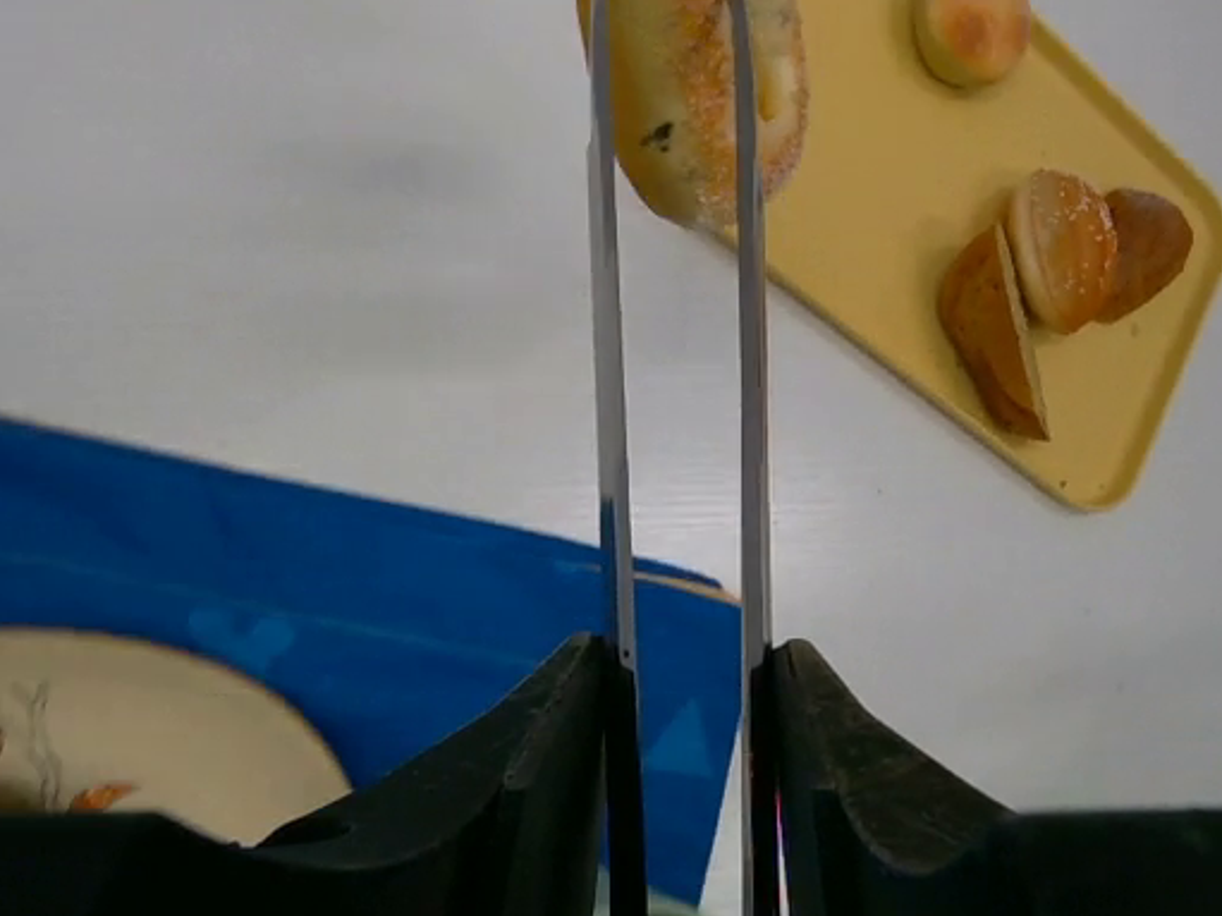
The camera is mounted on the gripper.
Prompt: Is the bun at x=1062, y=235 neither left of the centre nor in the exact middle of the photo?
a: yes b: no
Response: a

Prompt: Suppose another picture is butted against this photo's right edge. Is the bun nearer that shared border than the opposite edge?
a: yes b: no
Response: a

